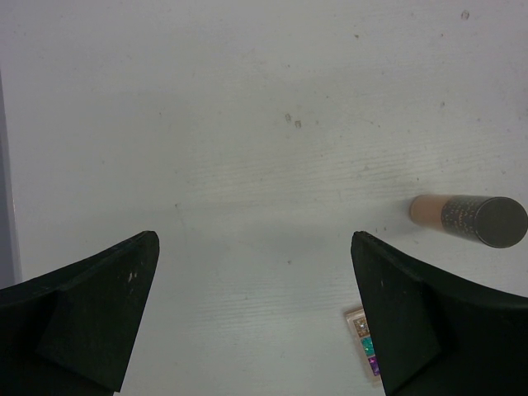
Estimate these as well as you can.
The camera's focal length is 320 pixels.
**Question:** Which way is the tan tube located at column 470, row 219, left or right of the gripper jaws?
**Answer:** Easy: right.

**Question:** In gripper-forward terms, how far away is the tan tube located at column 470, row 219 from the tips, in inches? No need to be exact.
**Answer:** Close to 1 in.

